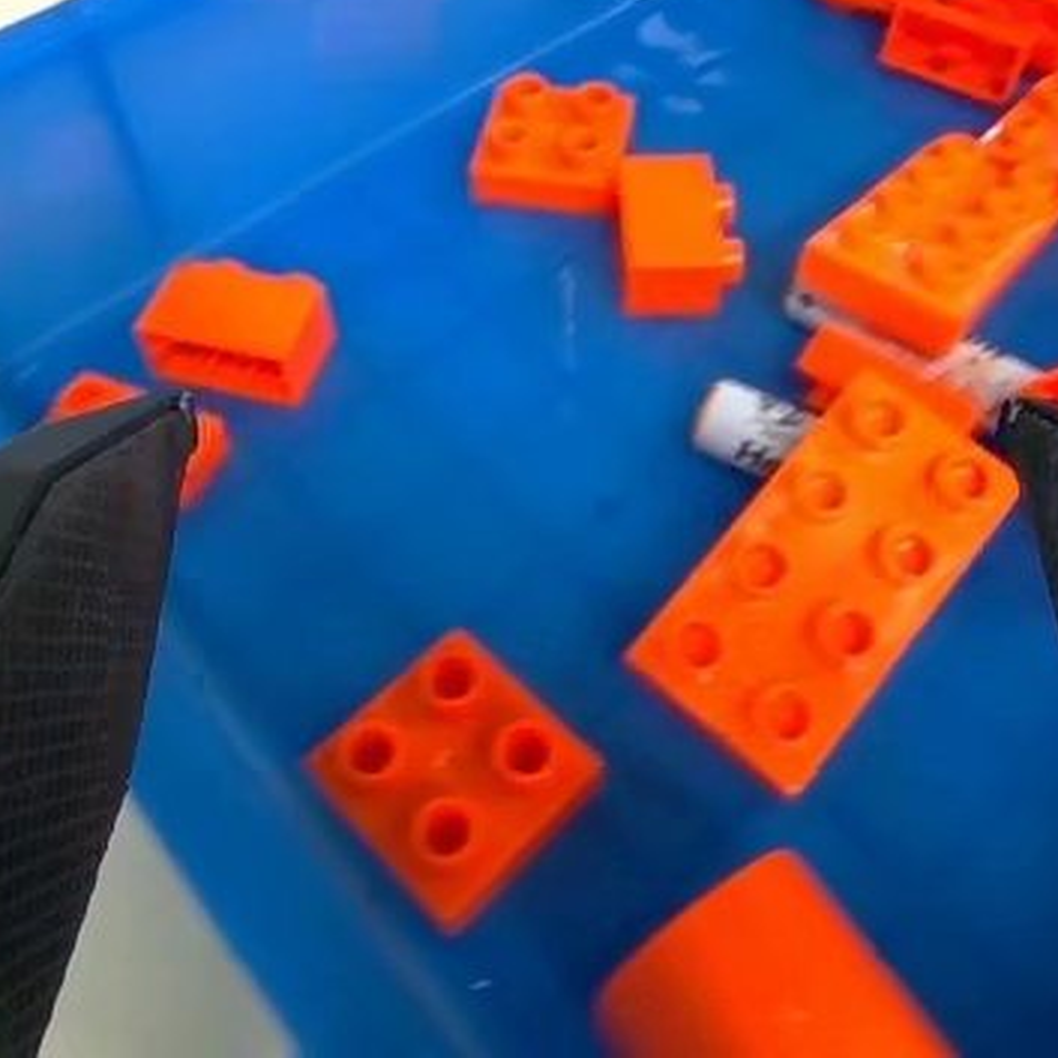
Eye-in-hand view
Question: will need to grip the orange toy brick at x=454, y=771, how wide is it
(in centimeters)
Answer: The orange toy brick at x=454, y=771: about 3.0 centimeters.

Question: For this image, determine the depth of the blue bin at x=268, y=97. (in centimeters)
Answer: The depth is 23.4 centimeters.

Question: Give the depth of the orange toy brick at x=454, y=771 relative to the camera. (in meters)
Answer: It's 0.162 meters away.

